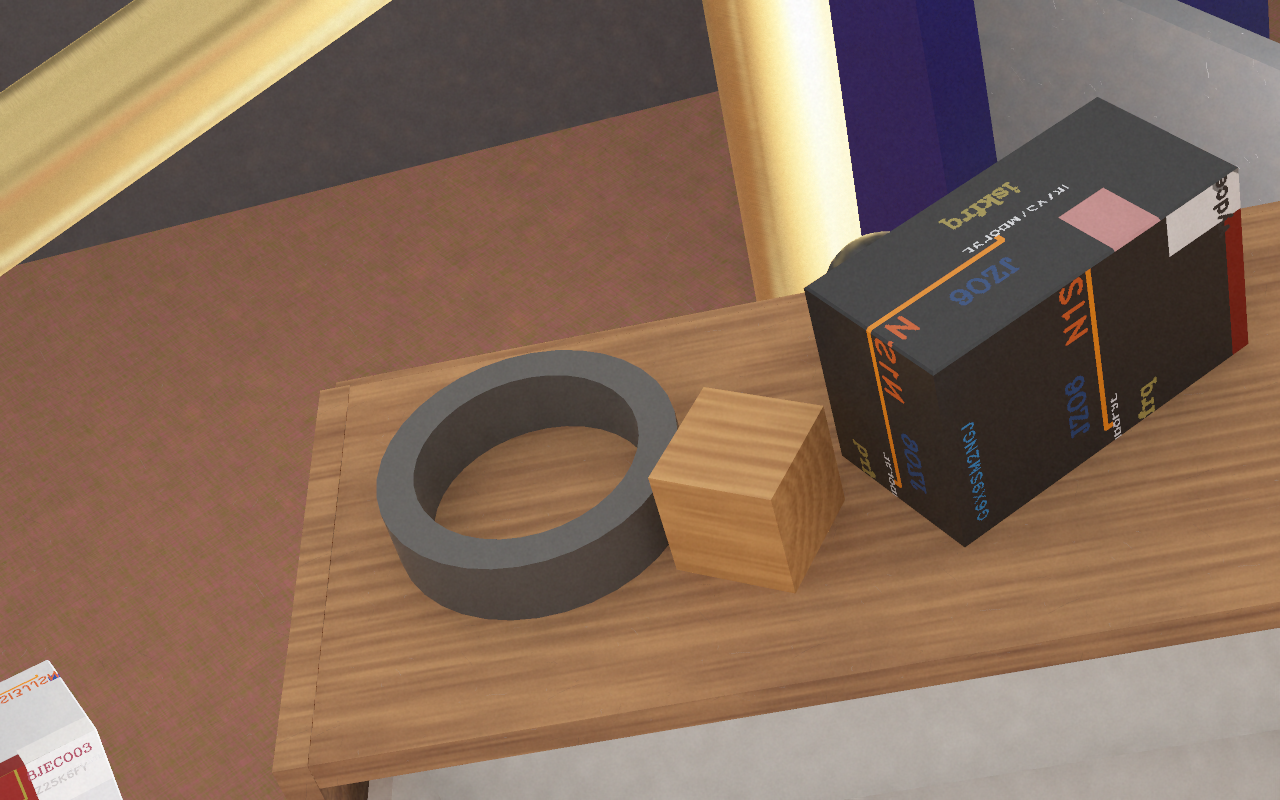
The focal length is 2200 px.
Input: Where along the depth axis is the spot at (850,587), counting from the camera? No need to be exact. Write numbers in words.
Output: Sixty-eight centimetres.
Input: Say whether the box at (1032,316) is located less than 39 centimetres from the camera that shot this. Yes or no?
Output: No.
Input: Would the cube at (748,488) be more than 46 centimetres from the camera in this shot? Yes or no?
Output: Yes.
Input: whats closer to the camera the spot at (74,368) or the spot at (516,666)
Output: The spot at (516,666).
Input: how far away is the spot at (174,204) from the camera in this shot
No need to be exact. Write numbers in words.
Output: Three hundred thirty-nine centimetres.
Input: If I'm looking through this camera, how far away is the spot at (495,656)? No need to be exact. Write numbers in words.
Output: Sixty-nine centimetres.
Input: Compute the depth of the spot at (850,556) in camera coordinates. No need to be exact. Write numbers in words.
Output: Sixty-nine centimetres.
